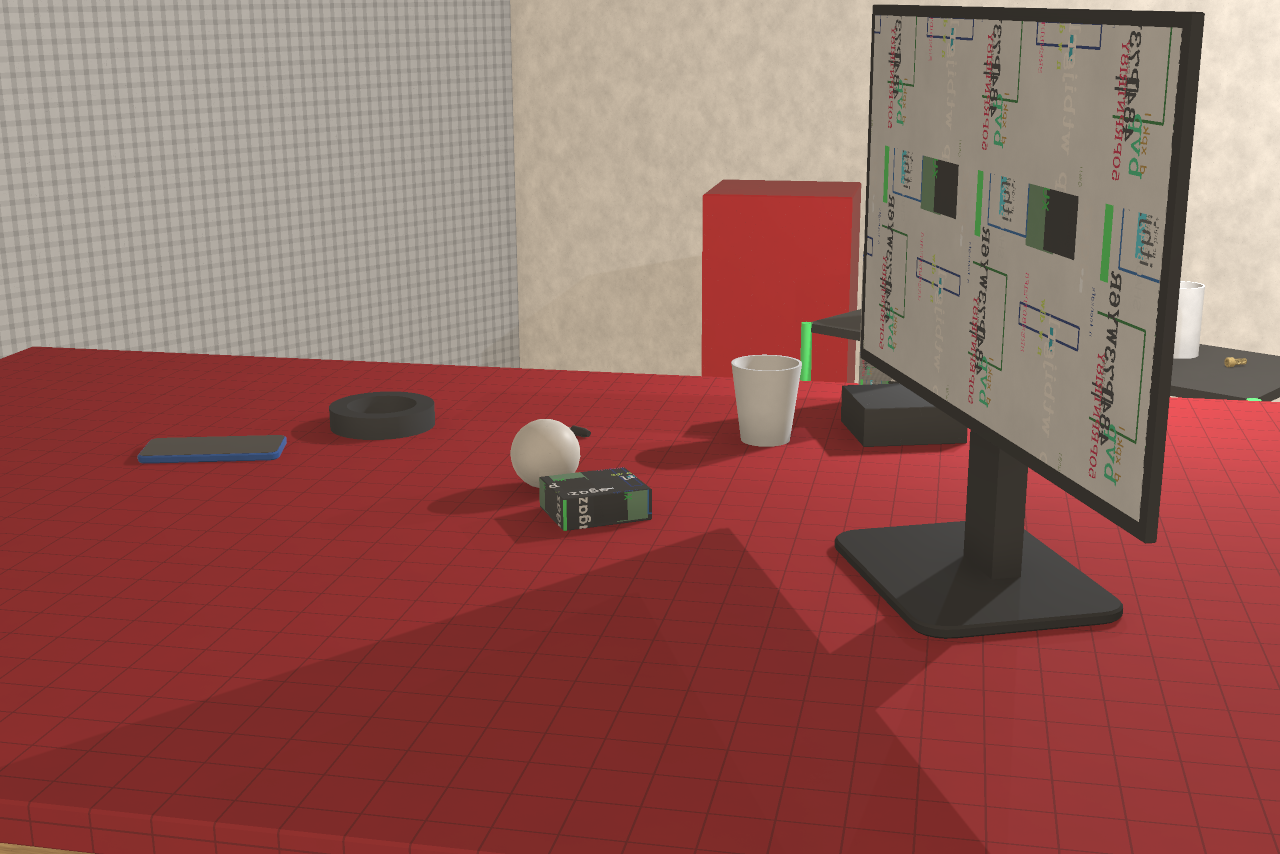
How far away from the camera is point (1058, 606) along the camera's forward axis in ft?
3.837

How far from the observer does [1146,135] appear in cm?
93.8

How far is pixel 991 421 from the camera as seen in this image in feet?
3.877

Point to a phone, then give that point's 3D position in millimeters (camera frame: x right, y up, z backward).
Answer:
(213,449), at (-439, -23, -1588)

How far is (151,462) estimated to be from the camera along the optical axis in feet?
5.144

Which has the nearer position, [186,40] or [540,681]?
[540,681]

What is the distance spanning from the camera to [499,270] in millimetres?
5400

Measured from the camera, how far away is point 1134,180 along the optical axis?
955 millimetres

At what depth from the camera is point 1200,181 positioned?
3724 millimetres

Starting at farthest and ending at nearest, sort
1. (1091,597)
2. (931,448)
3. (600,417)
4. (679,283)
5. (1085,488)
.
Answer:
(679,283) > (600,417) > (931,448) > (1091,597) > (1085,488)

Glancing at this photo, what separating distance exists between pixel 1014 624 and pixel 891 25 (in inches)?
20.90

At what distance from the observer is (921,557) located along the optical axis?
1.272m

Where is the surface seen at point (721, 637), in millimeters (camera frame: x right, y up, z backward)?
(60, -156, -1142)

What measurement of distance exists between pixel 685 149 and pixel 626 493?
3.562 m

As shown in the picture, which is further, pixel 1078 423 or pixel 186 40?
pixel 186 40

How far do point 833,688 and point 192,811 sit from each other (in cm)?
42.6

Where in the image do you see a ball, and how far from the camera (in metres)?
(544, 450), 1.447 metres

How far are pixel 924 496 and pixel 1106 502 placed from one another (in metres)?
0.442

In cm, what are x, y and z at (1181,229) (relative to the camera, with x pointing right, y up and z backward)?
(32.2, 11.7, -91.8)
